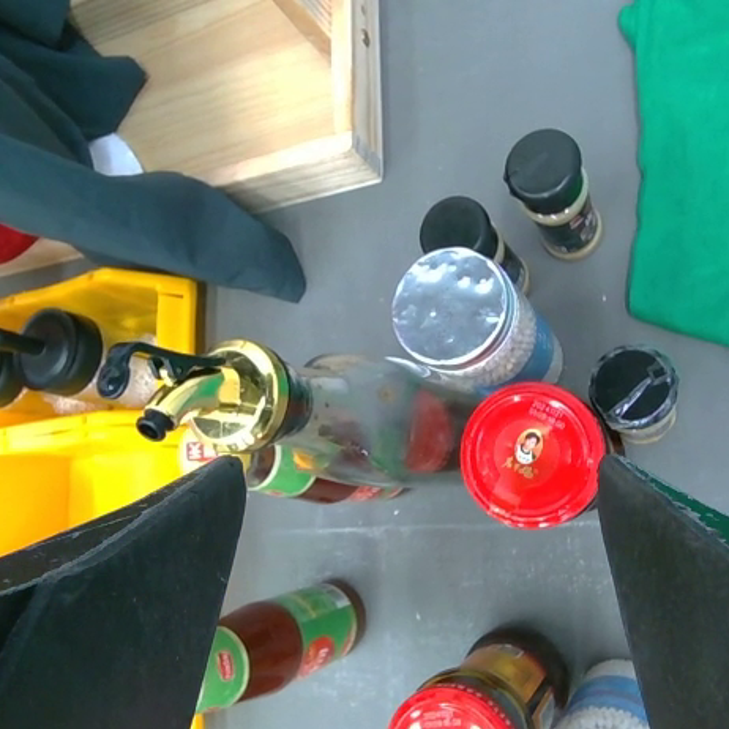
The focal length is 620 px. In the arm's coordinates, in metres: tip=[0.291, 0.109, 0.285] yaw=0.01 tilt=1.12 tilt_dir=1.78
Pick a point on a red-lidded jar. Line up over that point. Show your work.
Red-lidded jar: pixel (535, 442)
Where the gripper would land: (538, 488)
Offset right in the image ≈ -0.001 m
Offset up in the image ≈ 0.020 m
Image right, in the arm's axes = (cos(yaw), sin(yaw)) = (cos(0.01), sin(0.01)) = (1.000, 0.010)
Image up, in the arm's axes = (-sin(yaw), cos(yaw)) = (-0.010, 1.000)
Move = offset right · image right + offset up · image up = -0.001 · (1.000, 0.010) + 0.020 · (-0.010, 1.000) = (-0.001, 0.020) m
New position = tip + move = (0.291, 0.109) + (-0.001, 0.020) = (0.290, 0.129) m
Distance to move = √((-0.001)² + 0.020²) = 0.02002 m
Lined up already (within 0.02 m)? 0.02002 ≥ 0.02, so no
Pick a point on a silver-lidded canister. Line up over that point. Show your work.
Silver-lidded canister: pixel (464, 322)
Where the gripper would land: (538, 488)
Offset right in the image ≈ -0.028 m
Offset up in the image ≈ 0.074 m
Image right, in the arm's axes = (cos(yaw), sin(yaw)) = (cos(0.01), sin(0.01)) = (1.000, 0.010)
Image up, in the arm's axes = (-sin(yaw), cos(yaw)) = (-0.010, 1.000)
Move = offset right · image right + offset up · image up = -0.028 · (1.000, 0.010) + 0.074 · (-0.010, 1.000) = (-0.029, 0.074) m
New position = tip + move = (0.291, 0.109) + (-0.029, 0.074) = (0.262, 0.183) m
Distance to move = √((-0.029)² + 0.074²) = 0.079 m
Lined up already (within 0.02 m)? 0.079 ≥ 0.02, so no
